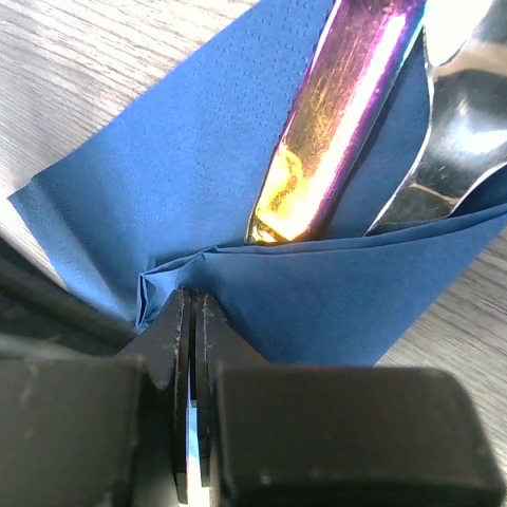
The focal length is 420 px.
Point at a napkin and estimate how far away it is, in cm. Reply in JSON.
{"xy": [139, 217], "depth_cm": 15.3}
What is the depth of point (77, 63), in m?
0.138
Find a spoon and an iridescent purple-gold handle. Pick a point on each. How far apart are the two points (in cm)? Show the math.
Spoon: at (484, 90), depth ≈ 7.5 cm
Iridescent purple-gold handle: at (369, 36), depth ≈ 8.0 cm
Difference across the image ≈ 2.3 cm
Depth difference = 8.0 - 7.5 = 0.5 cm
Straight-line distance = √(difference across the image² + depth difference²) = √(2.3² + 0.5²) = 2.4 cm
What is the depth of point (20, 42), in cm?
15.0
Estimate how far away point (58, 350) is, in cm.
13.7
